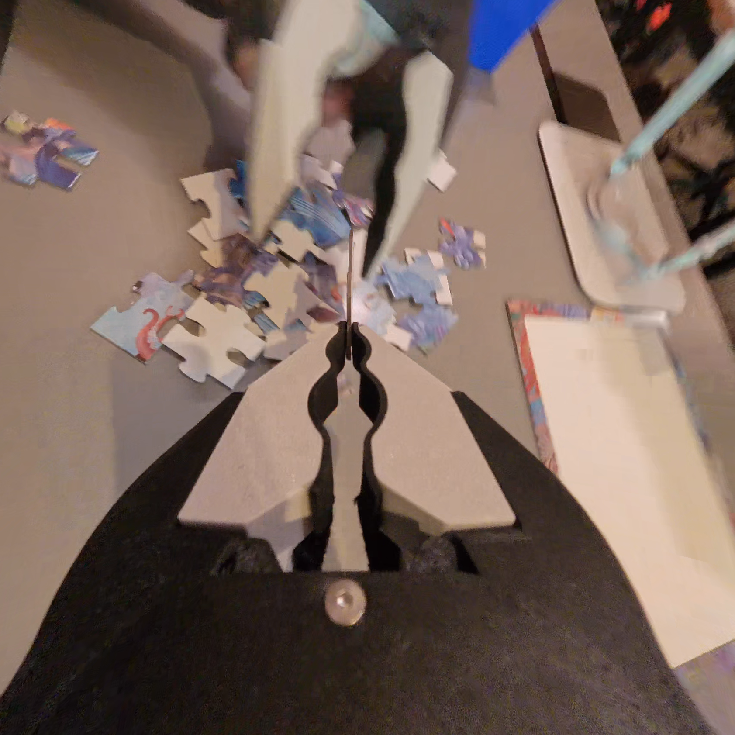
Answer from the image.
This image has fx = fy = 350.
Operator: What is the depth value of the grey stand plate at (610, 221)?
1) 15.2 in
2) 28.8 in
Robot: 1)
Operator: Now find how far the spot at (521, 424) is from the grey stand plate at (610, 221).
1) 10.5 in
2) 7.2 in
Robot: 1)
Operator: Can you tell how far the spot at (573, 640) is from the camera?
1) 4.1 in
2) 9.0 in
3) 1.9 in
4) 19.5 in
Robot: 3)
Operator: What is the true 3D distance from the spot at (265, 66) to the spot at (573, 640)?
1) 11.1 in
2) 6.6 in
Robot: 2)
